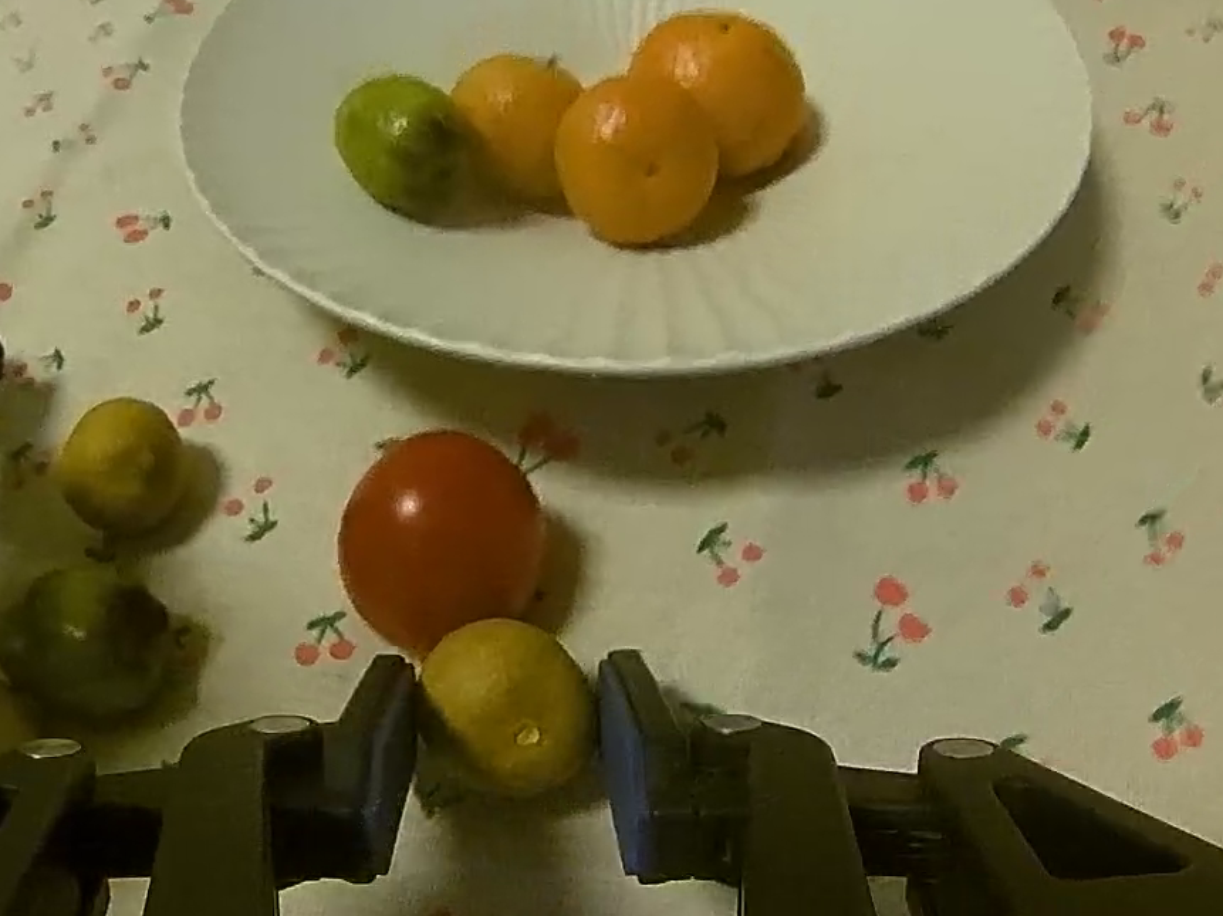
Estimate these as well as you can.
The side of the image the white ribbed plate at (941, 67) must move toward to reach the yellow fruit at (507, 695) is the left.
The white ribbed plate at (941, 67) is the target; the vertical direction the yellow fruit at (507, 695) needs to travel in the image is up.
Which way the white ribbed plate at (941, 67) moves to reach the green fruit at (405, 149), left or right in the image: left.
